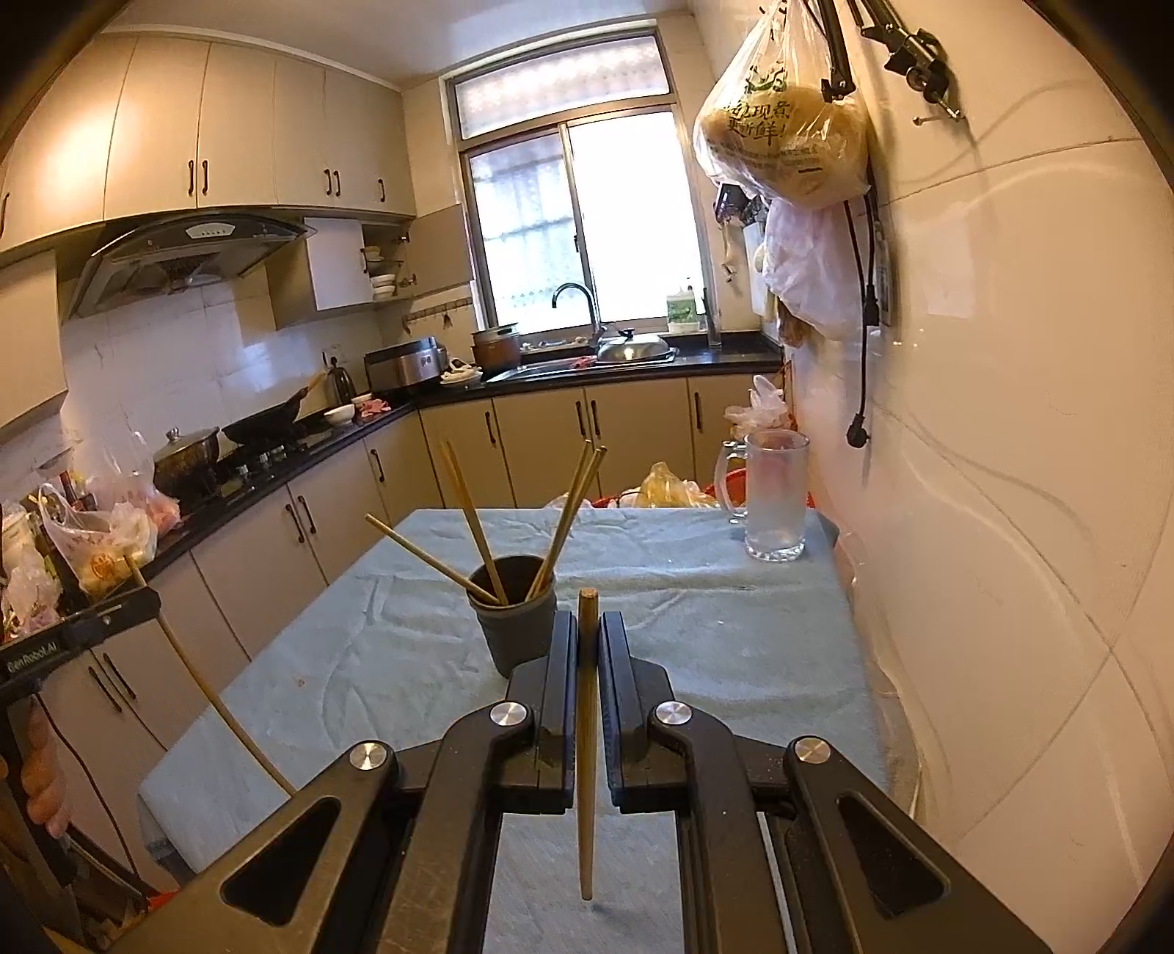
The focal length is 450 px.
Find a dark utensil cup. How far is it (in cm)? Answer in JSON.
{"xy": [515, 630], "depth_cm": 38.4}
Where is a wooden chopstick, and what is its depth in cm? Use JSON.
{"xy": [483, 594], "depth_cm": 39.4}
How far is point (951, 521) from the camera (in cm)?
36.1
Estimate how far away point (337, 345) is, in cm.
191.7
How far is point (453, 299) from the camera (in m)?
2.064
